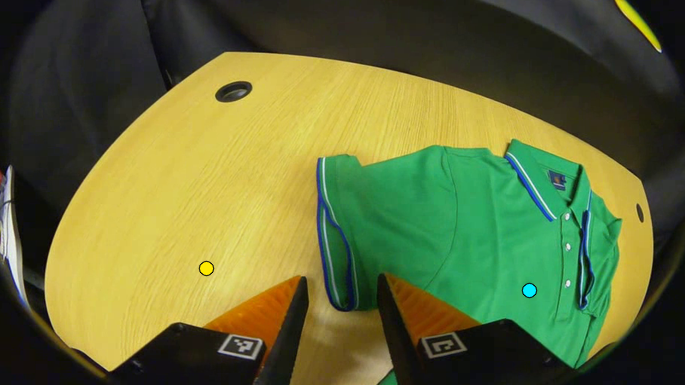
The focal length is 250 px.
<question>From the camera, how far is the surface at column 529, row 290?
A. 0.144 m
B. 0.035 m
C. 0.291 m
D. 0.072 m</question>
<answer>A. 0.144 m</answer>
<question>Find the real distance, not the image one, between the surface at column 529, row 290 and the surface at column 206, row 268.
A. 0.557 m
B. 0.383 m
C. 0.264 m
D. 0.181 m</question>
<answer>C. 0.264 m</answer>
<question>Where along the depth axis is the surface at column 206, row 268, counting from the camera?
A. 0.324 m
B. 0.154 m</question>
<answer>B. 0.154 m</answer>
